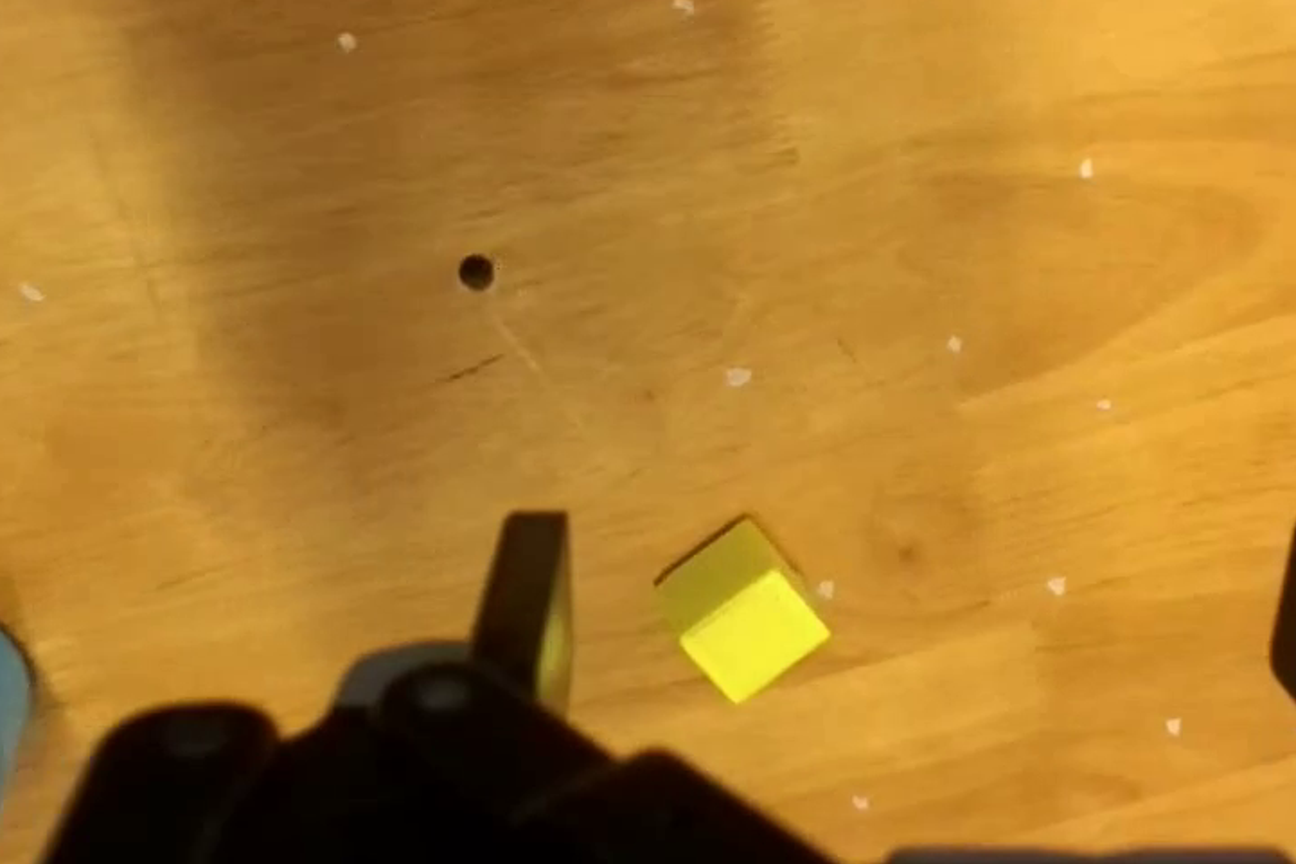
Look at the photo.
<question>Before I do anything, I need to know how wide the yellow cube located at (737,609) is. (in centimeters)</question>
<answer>3.7</answer>
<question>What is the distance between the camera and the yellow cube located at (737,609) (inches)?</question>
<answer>14.1</answer>
